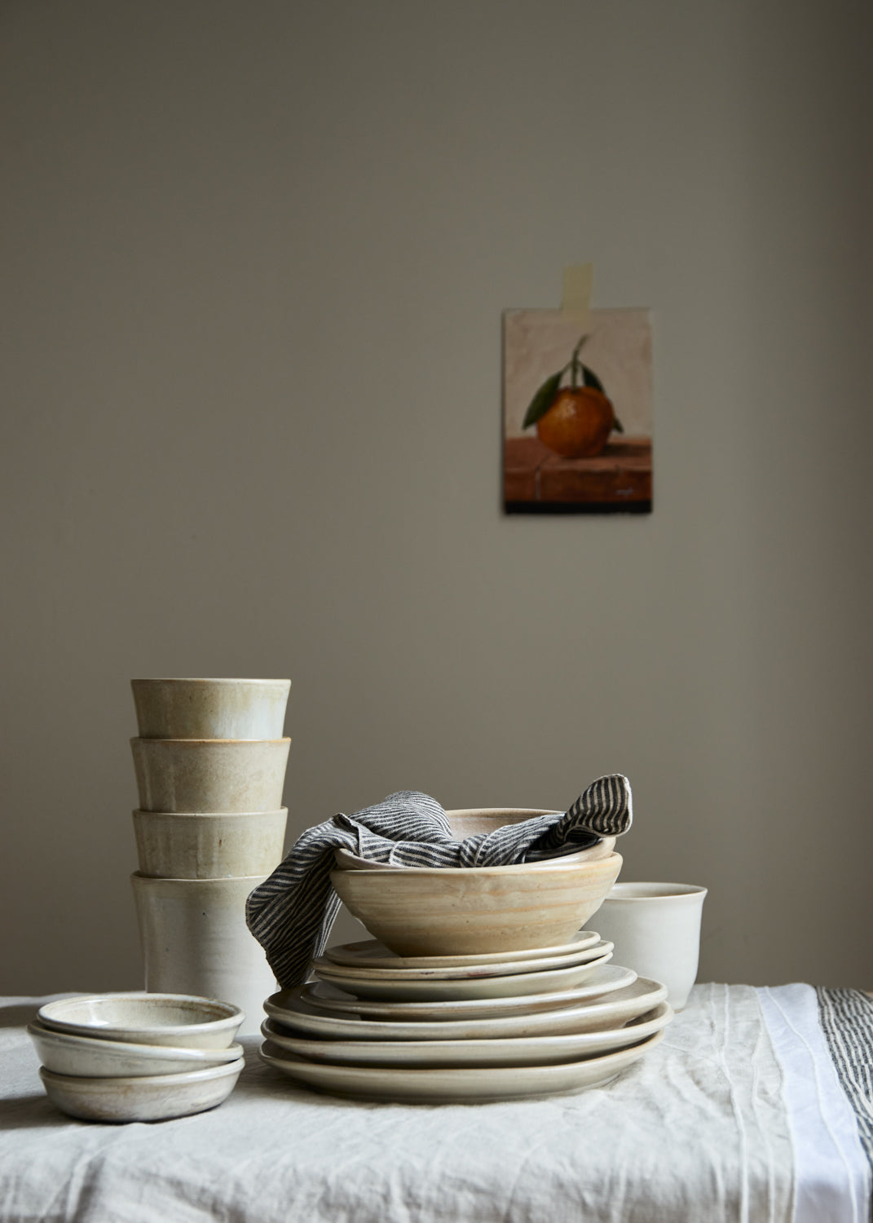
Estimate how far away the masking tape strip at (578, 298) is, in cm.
195.5
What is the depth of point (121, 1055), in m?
0.635
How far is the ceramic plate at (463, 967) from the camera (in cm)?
68.5
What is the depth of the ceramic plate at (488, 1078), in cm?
66.1
